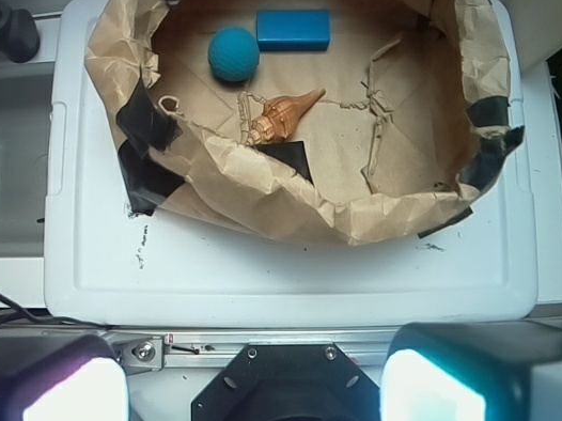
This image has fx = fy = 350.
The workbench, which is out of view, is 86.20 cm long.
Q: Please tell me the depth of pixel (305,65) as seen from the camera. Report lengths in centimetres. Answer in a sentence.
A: The camera's distance to pixel (305,65) comes out to 33.5 centimeters.
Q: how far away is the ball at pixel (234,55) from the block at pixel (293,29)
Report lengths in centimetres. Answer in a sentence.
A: The actual distance between the block at pixel (293,29) and the ball at pixel (234,55) is close to 6.6 centimeters.
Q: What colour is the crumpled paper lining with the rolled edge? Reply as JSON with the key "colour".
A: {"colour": "brown"}
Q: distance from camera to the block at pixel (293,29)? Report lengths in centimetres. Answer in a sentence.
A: The camera sees the block at pixel (293,29) at a depth of 33.1 centimeters.
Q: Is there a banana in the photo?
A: No, there isn't one.
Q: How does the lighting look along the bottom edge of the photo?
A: There are very bright, overexposed glowing patches near both bottom corners.
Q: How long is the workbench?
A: 86.20 cm
